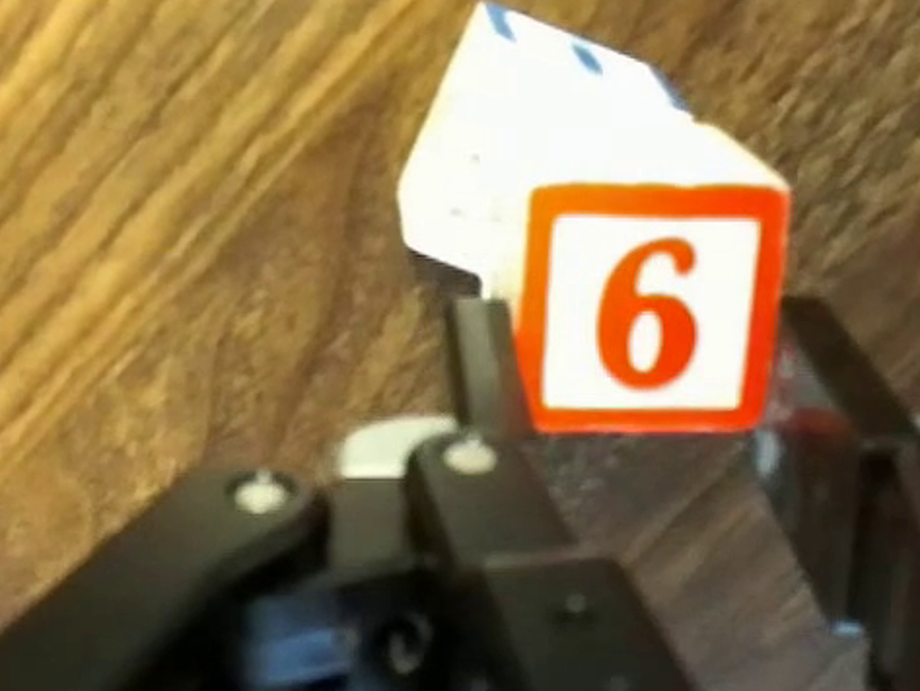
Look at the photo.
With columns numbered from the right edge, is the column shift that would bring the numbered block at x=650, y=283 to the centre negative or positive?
positive
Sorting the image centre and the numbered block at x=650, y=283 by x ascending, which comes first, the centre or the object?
the centre
